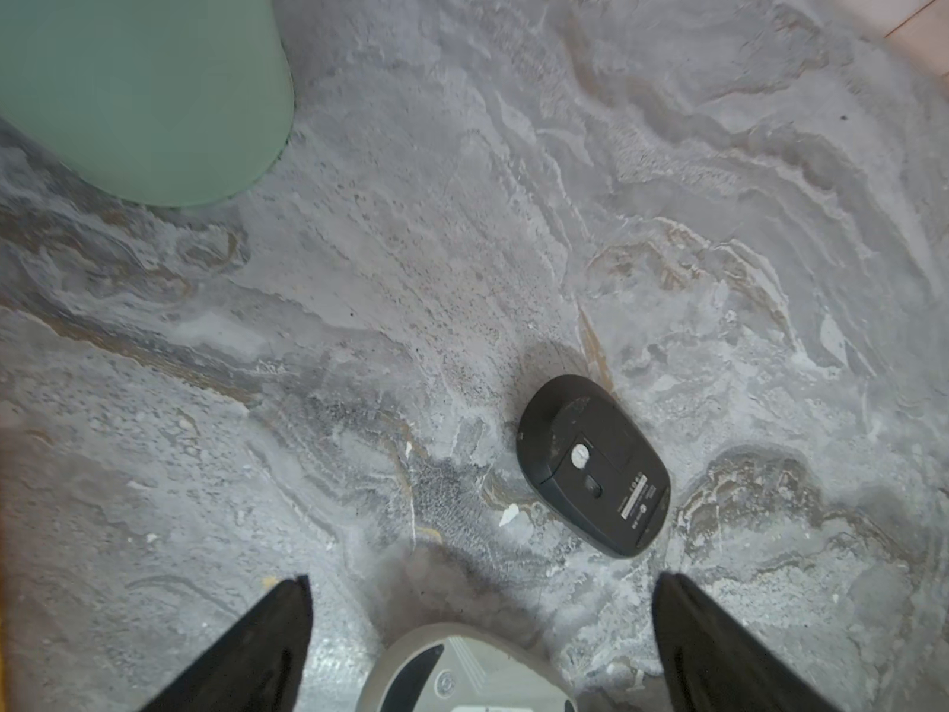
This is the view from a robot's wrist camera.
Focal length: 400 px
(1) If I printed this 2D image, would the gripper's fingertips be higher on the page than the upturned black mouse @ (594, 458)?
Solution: no
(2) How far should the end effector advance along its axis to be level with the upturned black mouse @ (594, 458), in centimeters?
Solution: 8.6 cm
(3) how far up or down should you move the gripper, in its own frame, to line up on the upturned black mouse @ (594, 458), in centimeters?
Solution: down by 3.4 cm
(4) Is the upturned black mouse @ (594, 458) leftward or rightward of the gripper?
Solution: right
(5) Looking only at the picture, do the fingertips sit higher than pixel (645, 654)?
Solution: yes
